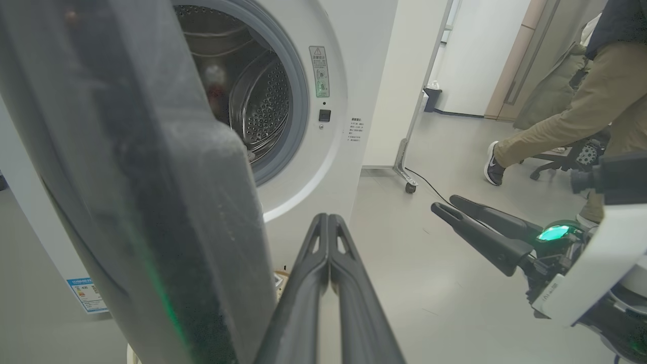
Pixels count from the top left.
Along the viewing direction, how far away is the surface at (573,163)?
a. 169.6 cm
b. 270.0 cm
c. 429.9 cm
a
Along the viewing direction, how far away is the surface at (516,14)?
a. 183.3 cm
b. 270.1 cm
b
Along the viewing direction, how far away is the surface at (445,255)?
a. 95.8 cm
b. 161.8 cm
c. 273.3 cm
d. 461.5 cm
a
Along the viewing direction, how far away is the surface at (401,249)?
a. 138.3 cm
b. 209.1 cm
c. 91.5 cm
c
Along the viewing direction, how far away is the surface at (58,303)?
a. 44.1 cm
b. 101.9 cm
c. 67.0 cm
a
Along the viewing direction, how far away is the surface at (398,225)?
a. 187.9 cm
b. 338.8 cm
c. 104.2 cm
c
